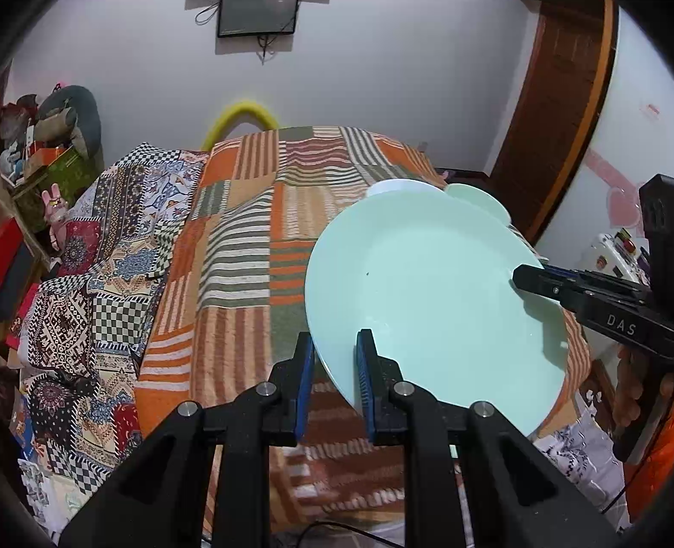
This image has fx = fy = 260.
depth reading for the surface at (363, 147) = 71.7 cm
foreground pick, the surface at (232, 180) vs the surface at (255, 265) = the surface at (255, 265)
measured depth of the surface at (368, 469) = 20.3 cm
line length the surface at (368, 469) to the surface at (363, 147) = 76.7 cm
deeper object, the surface at (408, 176) vs the surface at (363, 221) = the surface at (408, 176)
straight-line distance the surface at (255, 265) to the surface at (479, 223) = 28.9 cm
viewer distance to the surface at (479, 223) = 17.8 cm
distance between the surface at (408, 176) and the surface at (363, 221) = 48.6 cm
